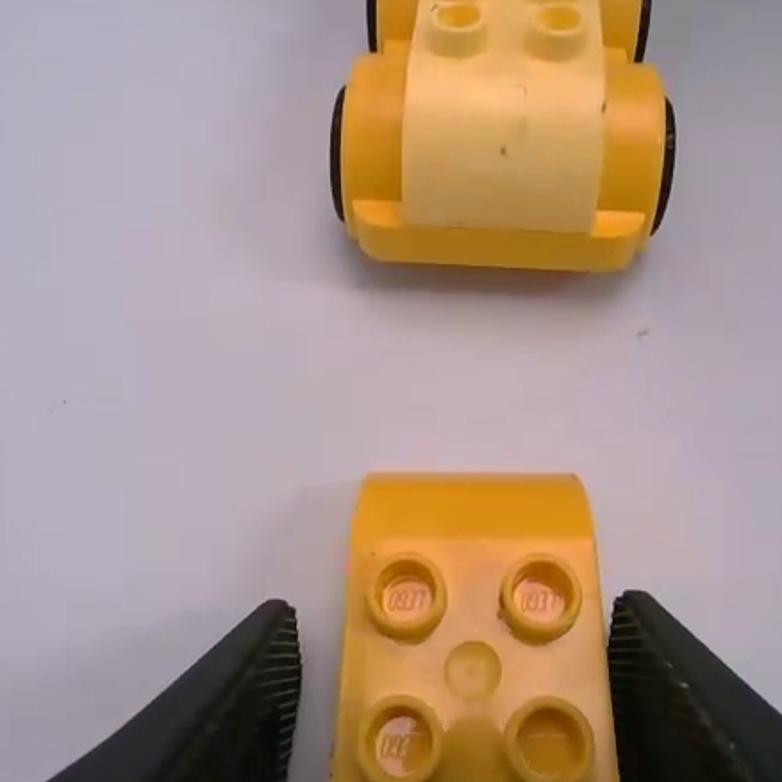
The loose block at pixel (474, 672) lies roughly 1.5cm from the fingertips.
